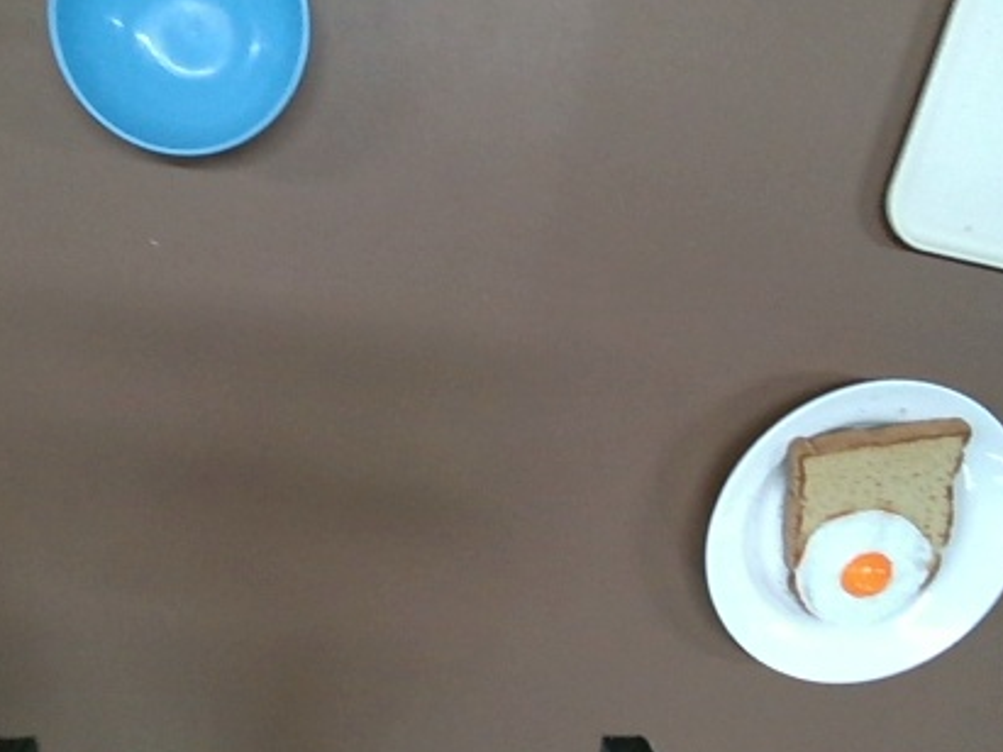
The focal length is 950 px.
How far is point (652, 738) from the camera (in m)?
0.708
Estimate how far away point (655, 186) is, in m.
0.589
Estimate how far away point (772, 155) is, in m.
0.588
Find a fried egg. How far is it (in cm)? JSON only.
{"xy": [867, 565], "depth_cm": 64.0}
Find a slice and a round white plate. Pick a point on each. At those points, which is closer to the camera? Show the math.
Slice: pixel (889, 467), depth ≈ 59.0 cm
Round white plate: pixel (757, 606), depth ≈ 66.4 cm
Compare the depths: 59.0 < 66.4
Closer: slice
